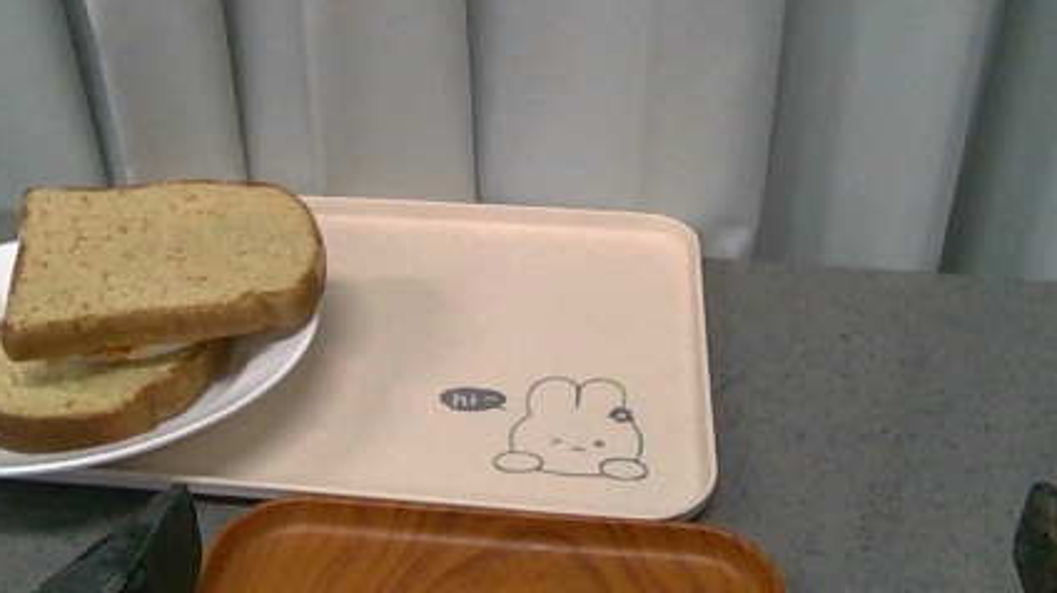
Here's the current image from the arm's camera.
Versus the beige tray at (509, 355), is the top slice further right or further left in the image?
left
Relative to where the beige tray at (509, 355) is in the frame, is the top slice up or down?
up
